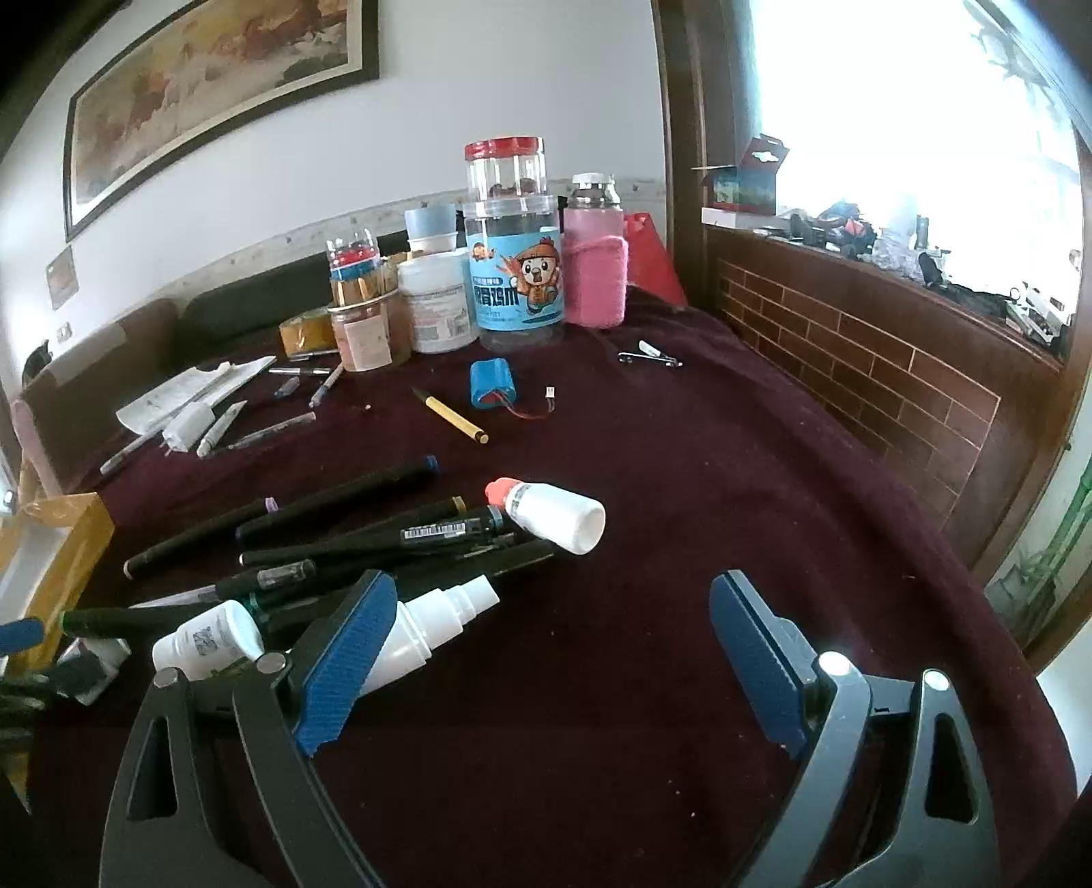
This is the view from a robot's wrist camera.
1. For my lab report, what is the width of the white bottle at <551, 513>?
1.0 inches.
2. How distant is the cardboard box at <744, 186> from the dark red cloth at <581, 738>?
51.3 inches.
3. Depth to the cardboard box at <744, 186>, please.
35.9 inches.
